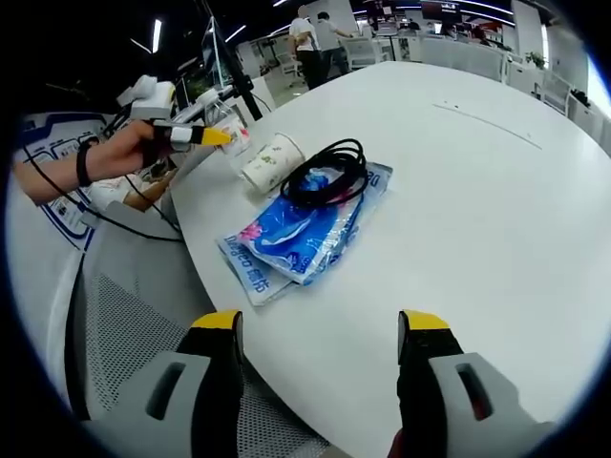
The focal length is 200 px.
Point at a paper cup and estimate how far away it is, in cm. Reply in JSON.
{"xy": [281, 156], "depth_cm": 27.2}
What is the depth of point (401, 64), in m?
0.69
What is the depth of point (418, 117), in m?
0.33
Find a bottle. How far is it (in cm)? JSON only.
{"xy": [221, 116], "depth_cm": 26.4}
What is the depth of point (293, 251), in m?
0.20
